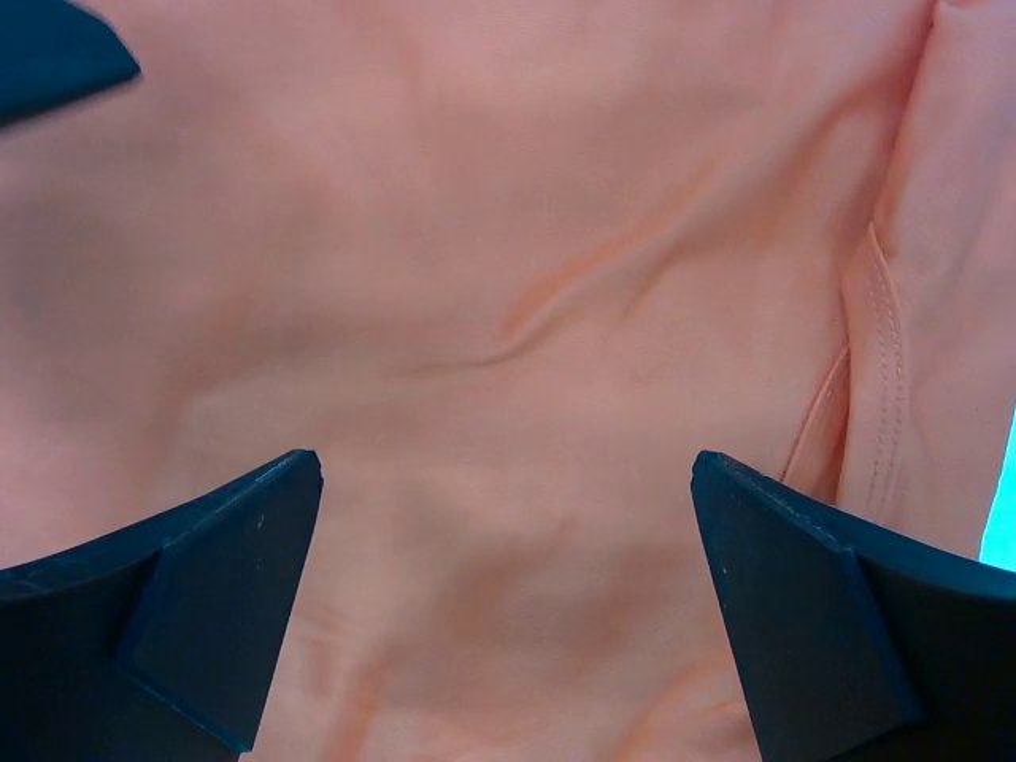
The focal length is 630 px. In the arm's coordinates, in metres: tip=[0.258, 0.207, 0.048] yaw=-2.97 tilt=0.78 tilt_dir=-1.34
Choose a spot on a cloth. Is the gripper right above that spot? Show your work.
Cloth: at (513, 254)
Spot straight below the gripper: (514, 433)
Offset right in the image ≈ 0.000 m
Offset up in the image ≈ 0.056 m
Image right, in the arm's axes = (cos(yaw), sin(yaw)) = (cos(-2.97), sin(-2.97)) = (-0.985, -0.171)
Image up, in the arm's axes = (-sin(yaw), cos(yaw)) = (0.171, -0.985)
Move = offset right · image right + offset up · image up = 0.000 · (-0.985, -0.171) + 0.056 · (0.171, -0.985) = (0.010, -0.055) m
Goal = tip + move = (0.258, 0.207) + (0.010, -0.055) = (0.268, 0.152) m
Length of the move = √(0.010² + (-0.055)²) = 0.056 m
Lined up (within 0.02 m)? 0.056 ≥ 0.02, so no
